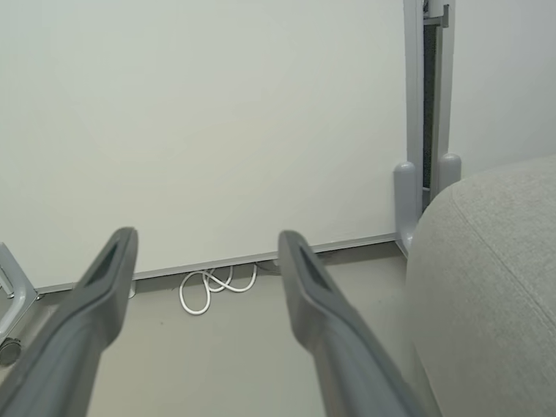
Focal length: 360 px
> I need to know which is nearer the camera, the spot at (532, 286) or the spot at (524, 191). Tell me briefly.
Pretty sure it's the spot at (532, 286).
> Camera-to-spot at (505, 362) range (m)? Tell me briefly.
0.297 m from the camera.
> Which of the two, the spot at (133, 178) or the spot at (72, 312), is further from the camera? Tell me briefly.
The spot at (133, 178) is further away.
> Say the depth of the spot at (27, 52). Measure in m. Tell me briefly.
The camera is 0.585 m from the spot at (27, 52).
